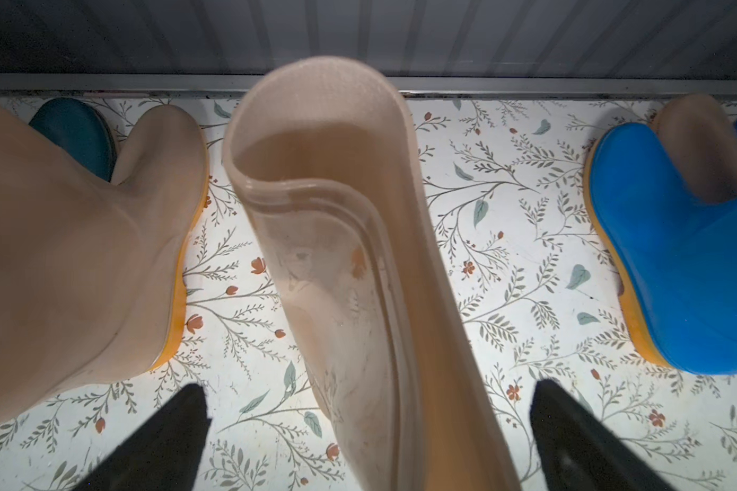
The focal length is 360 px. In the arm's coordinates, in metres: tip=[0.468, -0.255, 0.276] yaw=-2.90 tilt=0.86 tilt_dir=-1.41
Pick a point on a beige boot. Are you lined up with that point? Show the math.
Beige boot: at (22, 295)
Going straight down, the gripper lands at: (341, 363)
Offset right in the image ≈ -0.171 m
Offset up in the image ≈ 0.035 m
Image right, in the arm's axes = (cos(yaw), sin(yaw)) = (cos(-2.90), sin(-2.90)) = (-0.971, -0.239)
Image up, in the arm's axes = (-sin(yaw), cos(yaw)) = (0.239, -0.971)
Move = offset right × image right + offset up × image up = -0.171 × (-0.971, -0.239) + 0.035 × (0.239, -0.971) = (0.174, 0.007) m
Target = tip + move = (0.468, -0.255) + (0.174, 0.007) = (0.642, -0.248) m
Distance to move = √(0.174² + 0.007²) = 0.174 m
Lined up (within 0.02 m)? 0.174 ≥ 0.02, so no
